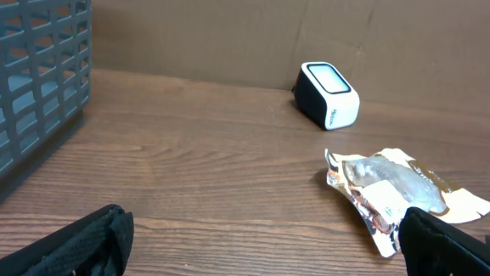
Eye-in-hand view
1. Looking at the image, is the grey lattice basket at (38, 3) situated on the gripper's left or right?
left
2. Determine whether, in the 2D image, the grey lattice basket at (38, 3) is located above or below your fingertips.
above
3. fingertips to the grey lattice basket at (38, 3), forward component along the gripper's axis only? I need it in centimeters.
20.5 cm
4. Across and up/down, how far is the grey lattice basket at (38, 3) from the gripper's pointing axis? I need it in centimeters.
left: 20.4 cm; up: 6.1 cm
